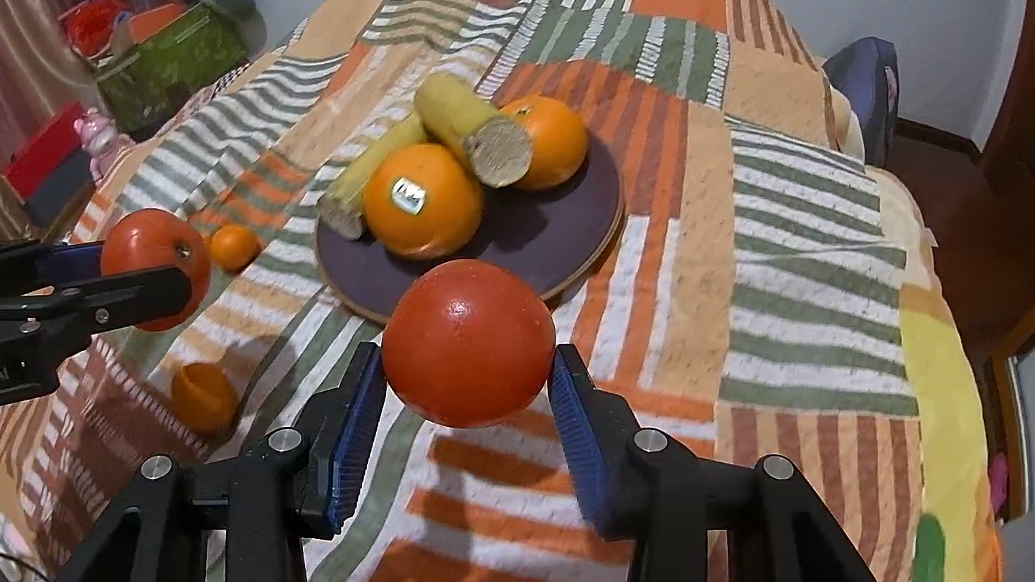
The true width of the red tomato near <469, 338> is 42 mm.
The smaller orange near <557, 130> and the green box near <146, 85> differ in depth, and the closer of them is the smaller orange.
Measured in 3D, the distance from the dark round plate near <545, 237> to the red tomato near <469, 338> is 159 mm.
